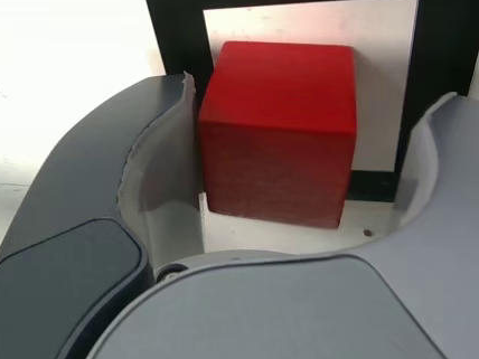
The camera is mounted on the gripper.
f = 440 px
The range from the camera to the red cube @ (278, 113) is 11.2 cm.
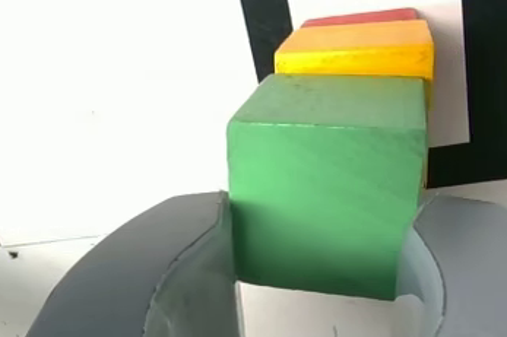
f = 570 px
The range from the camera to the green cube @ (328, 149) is 10.5 cm.
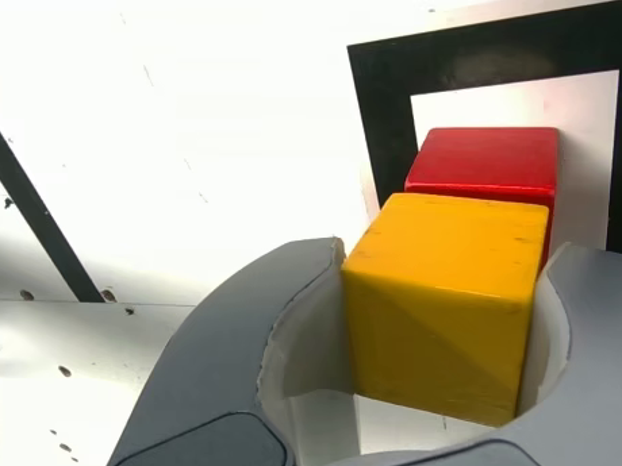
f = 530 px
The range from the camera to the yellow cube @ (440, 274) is 10.4 cm.
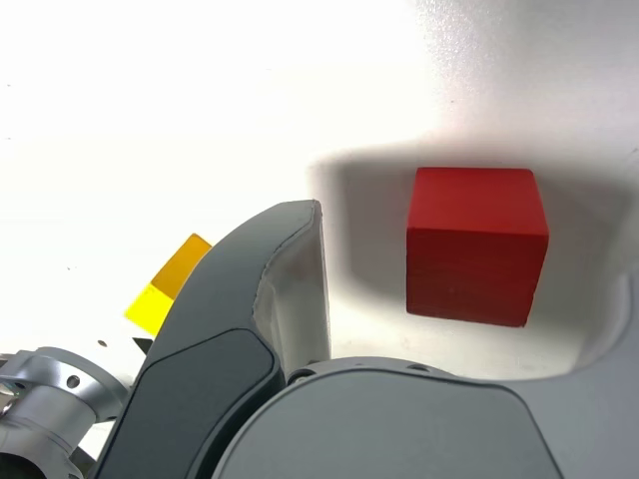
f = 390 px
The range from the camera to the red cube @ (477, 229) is 11.2 cm.
